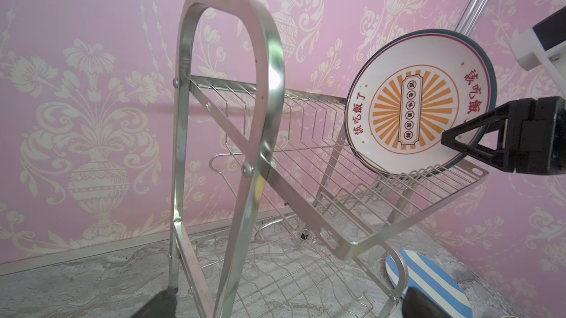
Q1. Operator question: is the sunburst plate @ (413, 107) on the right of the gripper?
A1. yes

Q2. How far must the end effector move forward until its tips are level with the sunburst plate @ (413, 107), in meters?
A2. 0.288 m.

